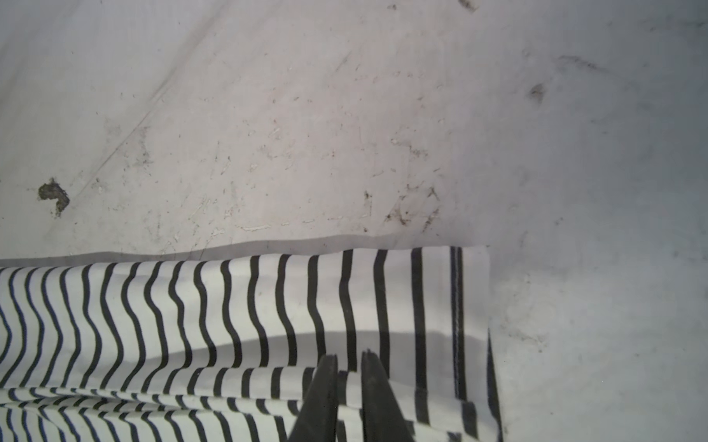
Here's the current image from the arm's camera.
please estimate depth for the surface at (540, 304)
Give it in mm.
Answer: I'd estimate 132 mm.
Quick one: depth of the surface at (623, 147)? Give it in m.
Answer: Close to 0.123 m.
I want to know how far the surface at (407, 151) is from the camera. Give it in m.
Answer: Looks like 0.141 m.
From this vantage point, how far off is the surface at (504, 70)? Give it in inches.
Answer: The camera is 5.2 in from the surface at (504, 70).
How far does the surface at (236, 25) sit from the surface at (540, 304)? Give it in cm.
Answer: Estimated: 22.3 cm.
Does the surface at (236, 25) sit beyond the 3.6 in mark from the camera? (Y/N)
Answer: Y
